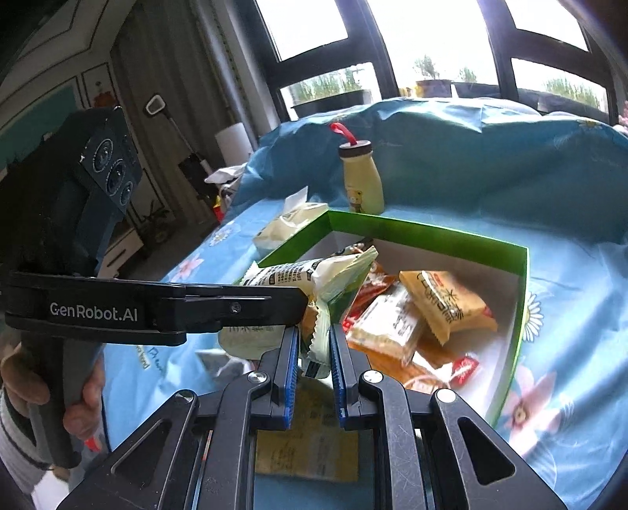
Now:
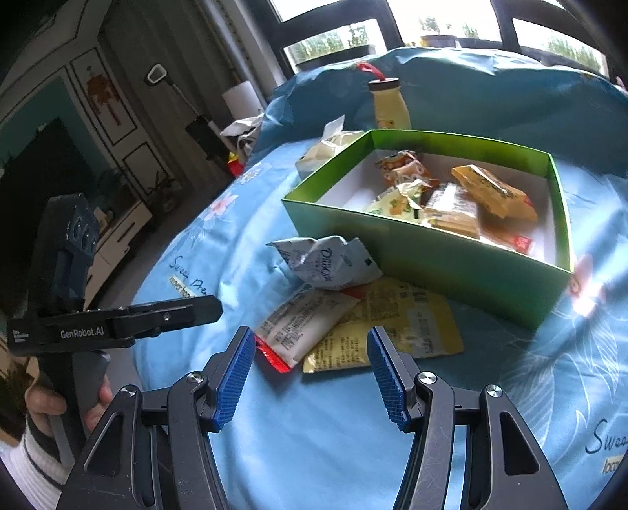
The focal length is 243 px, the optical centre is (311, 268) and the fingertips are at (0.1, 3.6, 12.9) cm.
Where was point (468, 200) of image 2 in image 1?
[410, 313]
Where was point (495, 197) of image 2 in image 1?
[439, 318]
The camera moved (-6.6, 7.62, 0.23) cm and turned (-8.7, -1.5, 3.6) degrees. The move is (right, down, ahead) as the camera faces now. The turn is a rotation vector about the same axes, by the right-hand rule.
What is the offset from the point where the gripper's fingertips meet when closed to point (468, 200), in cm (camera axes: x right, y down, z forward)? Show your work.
Match in image 1: (410, 313)
Lens distortion: too large to triangulate
Depth: about 20.9 cm
Right of the camera: about 16.5 cm
Down from the camera: about -7.2 cm
Offset = (right, down, depth) - fingertips = (16.5, -7.2, 20.9) - (0.1, 3.6, 12.9) = (16.4, -10.8, 8.0) cm
Would the fingertips close on that exact spot? no
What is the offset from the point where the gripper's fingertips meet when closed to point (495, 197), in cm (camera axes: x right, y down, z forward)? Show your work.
Match in image 1: (439, 318)
Lens distortion: too large to triangulate
Depth: about 17.7 cm
Right of the camera: about 17.8 cm
Down from the camera: about -6.9 cm
Offset = (right, down, depth) - fingertips = (17.8, -6.9, 17.7) - (0.1, 3.6, 12.9) = (17.7, -10.5, 4.8) cm
Would the fingertips close on that exact spot? no
